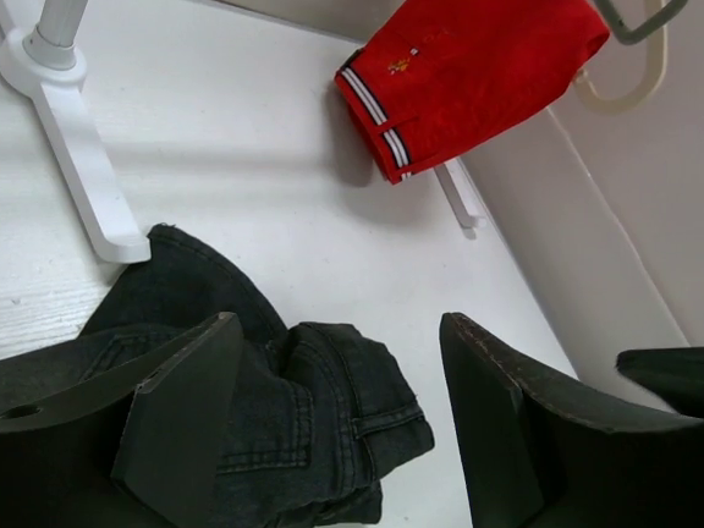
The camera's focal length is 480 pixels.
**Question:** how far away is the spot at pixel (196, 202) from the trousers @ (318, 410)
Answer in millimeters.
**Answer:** 239

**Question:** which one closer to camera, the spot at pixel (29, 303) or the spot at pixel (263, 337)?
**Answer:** spot at pixel (29, 303)

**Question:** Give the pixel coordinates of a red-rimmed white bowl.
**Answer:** no red-rimmed white bowl in view

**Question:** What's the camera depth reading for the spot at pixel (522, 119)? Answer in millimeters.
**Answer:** 514

